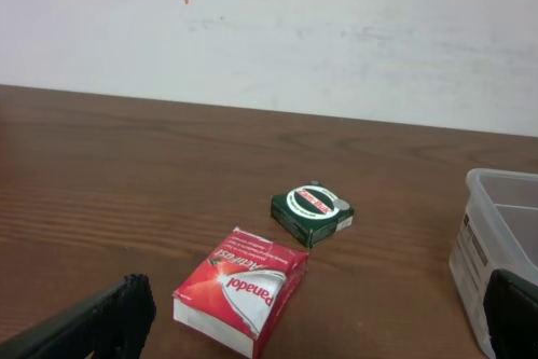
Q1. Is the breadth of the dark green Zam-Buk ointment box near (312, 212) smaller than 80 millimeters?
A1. yes

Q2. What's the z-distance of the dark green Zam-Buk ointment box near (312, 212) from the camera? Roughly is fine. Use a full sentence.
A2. The camera is separated from the dark green Zam-Buk ointment box near (312, 212) by 347 millimeters.

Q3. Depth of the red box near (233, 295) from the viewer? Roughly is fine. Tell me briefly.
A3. The depth at the red box near (233, 295) is 246 millimeters.

